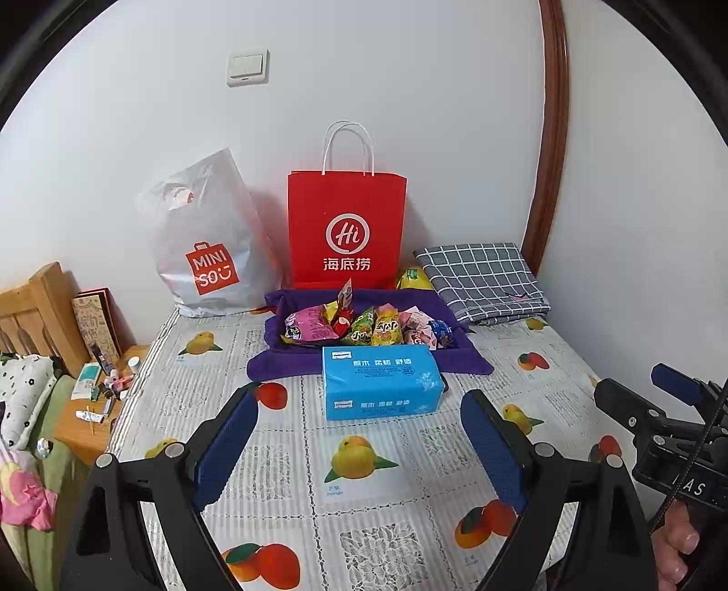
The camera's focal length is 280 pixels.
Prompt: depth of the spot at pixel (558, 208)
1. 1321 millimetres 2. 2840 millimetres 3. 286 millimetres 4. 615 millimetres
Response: 4

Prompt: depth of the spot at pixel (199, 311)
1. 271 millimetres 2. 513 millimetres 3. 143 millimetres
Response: 2

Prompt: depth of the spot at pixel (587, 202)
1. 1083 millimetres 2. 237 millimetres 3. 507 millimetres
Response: 3

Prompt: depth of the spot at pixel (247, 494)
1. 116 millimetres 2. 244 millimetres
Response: 2

